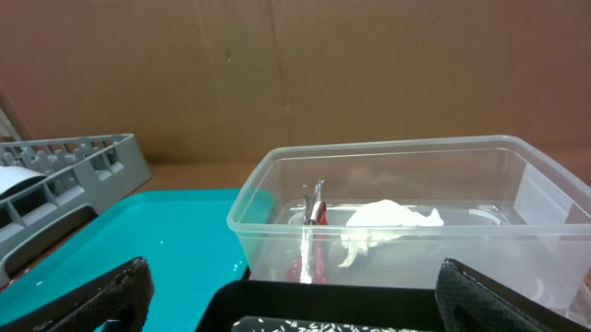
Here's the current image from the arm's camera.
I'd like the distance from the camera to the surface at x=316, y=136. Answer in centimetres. 63 centimetres
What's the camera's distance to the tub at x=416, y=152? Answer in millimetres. 392 millimetres
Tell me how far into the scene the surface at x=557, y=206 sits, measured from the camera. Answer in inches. 11 inches
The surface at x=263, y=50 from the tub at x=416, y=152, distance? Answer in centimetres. 35 centimetres
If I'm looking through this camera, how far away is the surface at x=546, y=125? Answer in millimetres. 525 millimetres
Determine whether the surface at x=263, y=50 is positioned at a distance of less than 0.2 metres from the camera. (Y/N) N
